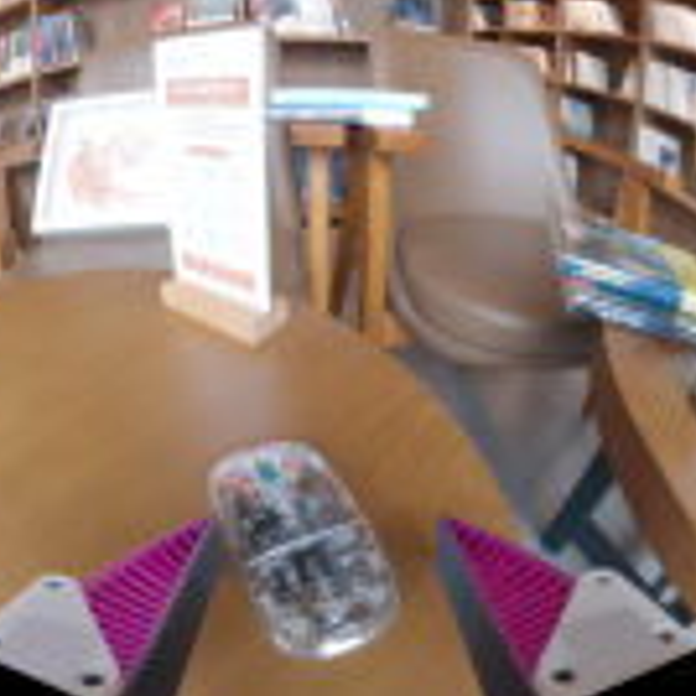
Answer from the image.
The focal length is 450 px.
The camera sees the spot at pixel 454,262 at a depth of seventy-one centimetres.
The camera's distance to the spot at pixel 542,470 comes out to one hundred four centimetres.
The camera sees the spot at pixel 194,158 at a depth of twenty-nine centimetres.
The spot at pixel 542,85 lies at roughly eighty-nine centimetres from the camera.
